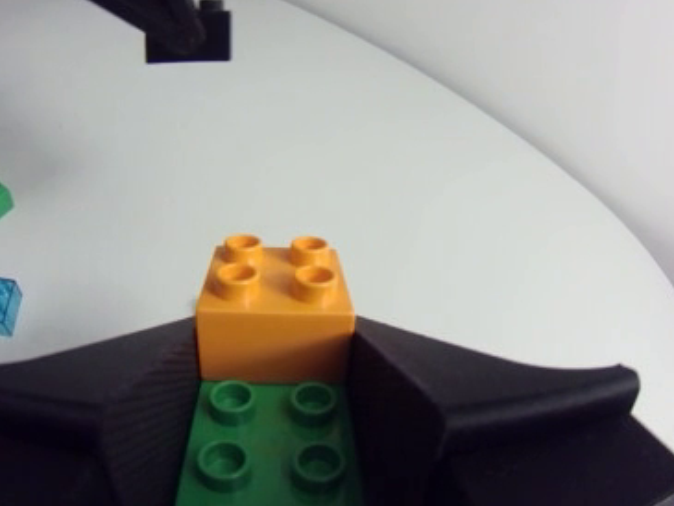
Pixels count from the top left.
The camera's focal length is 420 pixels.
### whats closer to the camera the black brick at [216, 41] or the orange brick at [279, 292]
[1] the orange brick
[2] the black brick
1

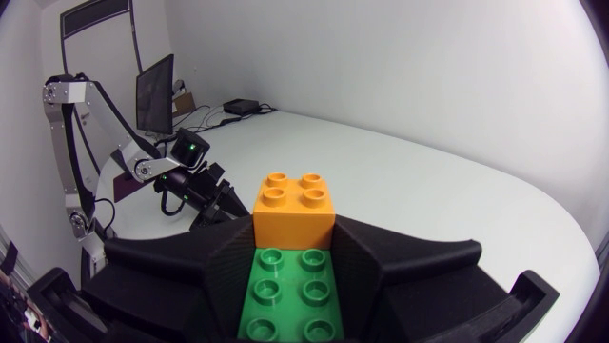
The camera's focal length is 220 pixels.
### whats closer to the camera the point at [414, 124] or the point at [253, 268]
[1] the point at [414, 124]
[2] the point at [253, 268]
2

